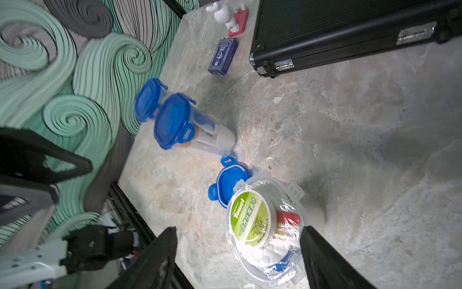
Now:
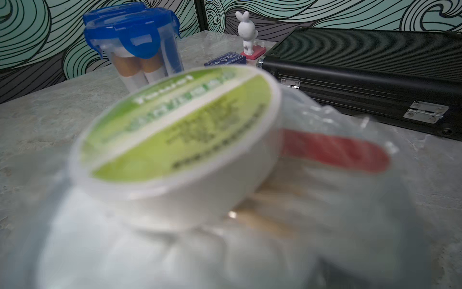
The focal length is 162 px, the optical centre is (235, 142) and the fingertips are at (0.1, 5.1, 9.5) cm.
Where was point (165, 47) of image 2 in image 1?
[195, 120]
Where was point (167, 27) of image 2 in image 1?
[191, 112]
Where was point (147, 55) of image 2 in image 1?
[191, 136]
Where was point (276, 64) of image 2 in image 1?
[265, 54]
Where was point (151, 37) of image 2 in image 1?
[190, 129]
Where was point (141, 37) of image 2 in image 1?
[186, 133]
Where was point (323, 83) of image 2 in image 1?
[311, 52]
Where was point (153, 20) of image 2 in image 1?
[185, 119]
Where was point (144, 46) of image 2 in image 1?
[189, 135]
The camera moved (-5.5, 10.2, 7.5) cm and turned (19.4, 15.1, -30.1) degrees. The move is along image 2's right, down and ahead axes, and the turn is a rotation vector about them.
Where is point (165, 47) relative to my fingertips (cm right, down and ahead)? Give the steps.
Match in image 1: (195, 120)
Lens distortion: small
Corrected for the turn = (195, 120) rotated by (-19.4, -15.1, 30.1) degrees = (152, 143)
Parallax in y = 143 − 47 = 96 px
Pixels from centre = 143 − 142 = 1 px
Depth = (focal length × move down − pixels from centre × move ahead) ÷ parallax = (162 × 10.2 − 1 × 7.5) ÷ 96 = (1652.4 − 7.5) ÷ 96 = 1644.9 ÷ 96 = 17.1 cm
Right of the camera ≈ -7.3 cm
Down from the camera ≈ -9.3 cm
Offset = (right, down, depth) − fingertips = (-7.3, -9.3, 17.1) − (0.1, 5.1, 9.5) = (-7.4, -14.4, 7.6) cm
Is that point where the fingertips would close? no
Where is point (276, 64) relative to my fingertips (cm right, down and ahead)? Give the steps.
Match in image 1: (265, 54)
Lens distortion: small
Corrected for the turn = (265, 54) rotated by (-19.4, -15.1, 30.1) degrees = (244, 128)
Parallax in y = 128 − 64 = 64 px
Pixels from centre = 128 − 142 = -14 px
Depth = (focal length × move down − pixels from centre × move ahead) ÷ parallax = (162 × 10.2 − (-14) × 7.5) ÷ 64 = (1652.4 − (-105)) ÷ 64 = 1757.4 ÷ 64 = 27.5 cm
Right of the camera ≈ 7.0 cm
Down from the camera ≈ -12.4 cm
Offset = (right, down, depth) − fingertips = (7.0, -12.4, 27.5) − (0.1, 5.1, 9.5) = (6.9, -17.5, 18.0) cm
Is that point where the fingertips would close? no
